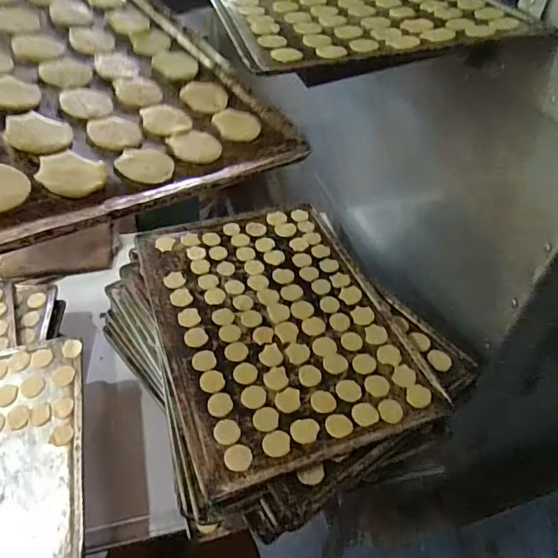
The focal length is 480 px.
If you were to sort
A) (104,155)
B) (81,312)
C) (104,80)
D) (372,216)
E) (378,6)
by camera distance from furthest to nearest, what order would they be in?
(372,216), (81,312), (378,6), (104,80), (104,155)

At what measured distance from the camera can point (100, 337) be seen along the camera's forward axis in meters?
0.870

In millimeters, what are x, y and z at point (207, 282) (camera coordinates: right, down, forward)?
(-113, 5, 748)

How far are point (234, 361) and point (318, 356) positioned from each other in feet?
0.379

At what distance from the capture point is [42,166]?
0.759 feet

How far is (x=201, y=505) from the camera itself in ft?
1.775

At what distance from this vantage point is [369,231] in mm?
1035

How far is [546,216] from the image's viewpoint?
22.43 inches

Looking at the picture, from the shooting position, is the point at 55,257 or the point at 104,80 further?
the point at 55,257

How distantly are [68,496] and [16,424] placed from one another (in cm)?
13.1

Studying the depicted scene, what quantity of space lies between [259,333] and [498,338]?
0.341m

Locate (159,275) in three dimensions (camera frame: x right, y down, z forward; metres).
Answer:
(-0.189, -0.006, 0.743)

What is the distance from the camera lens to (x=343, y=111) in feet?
3.323

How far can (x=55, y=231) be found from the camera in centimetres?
21.1

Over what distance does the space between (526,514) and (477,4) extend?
135.9 centimetres

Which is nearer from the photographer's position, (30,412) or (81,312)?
(30,412)

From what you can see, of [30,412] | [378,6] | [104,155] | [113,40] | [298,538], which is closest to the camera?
[104,155]

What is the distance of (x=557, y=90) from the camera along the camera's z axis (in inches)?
20.12

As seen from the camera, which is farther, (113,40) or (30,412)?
(30,412)

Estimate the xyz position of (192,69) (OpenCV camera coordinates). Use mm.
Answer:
(-63, -153, 340)

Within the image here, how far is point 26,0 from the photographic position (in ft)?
1.100

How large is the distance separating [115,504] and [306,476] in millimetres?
302

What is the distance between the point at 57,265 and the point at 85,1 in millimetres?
686
